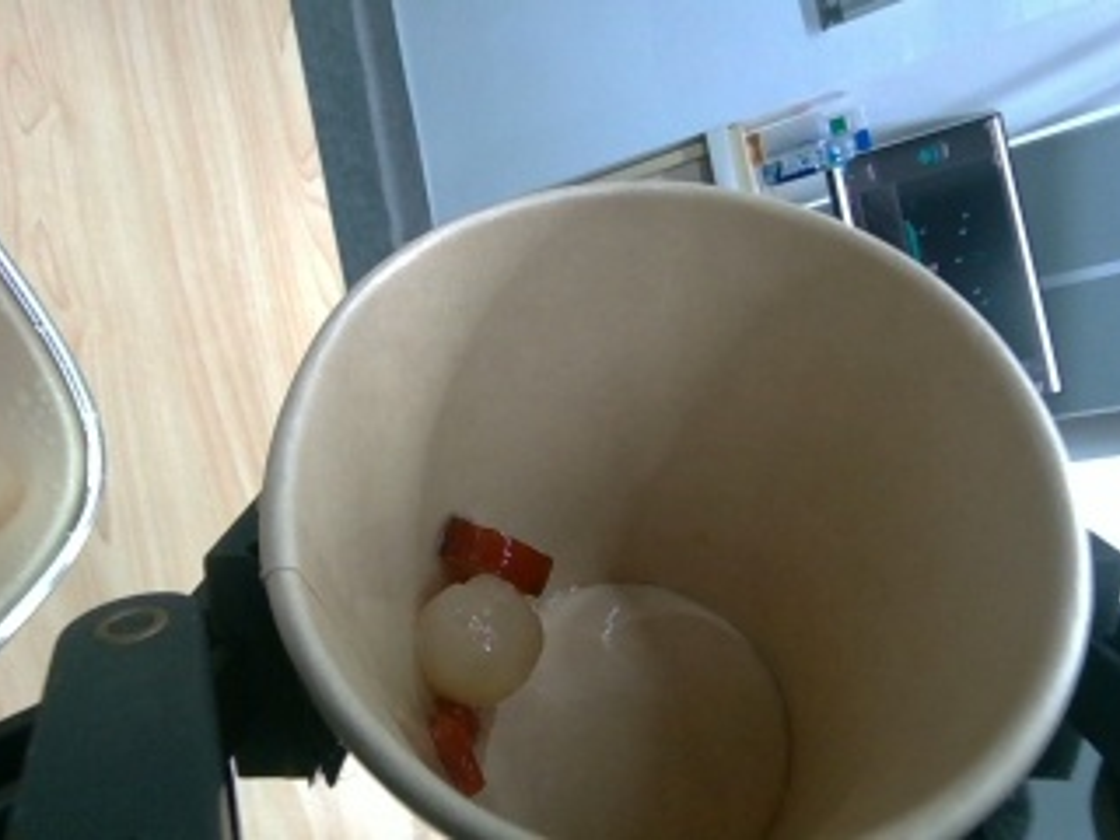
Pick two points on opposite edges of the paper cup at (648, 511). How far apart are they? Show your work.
Physical size: about 7.4 cm
Edge pixels: (264, 511), (1072, 511)
Apparent size = 1072 - 264 = 808 px
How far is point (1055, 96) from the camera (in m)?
1.680
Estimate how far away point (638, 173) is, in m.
1.468
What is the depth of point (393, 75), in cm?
164.0
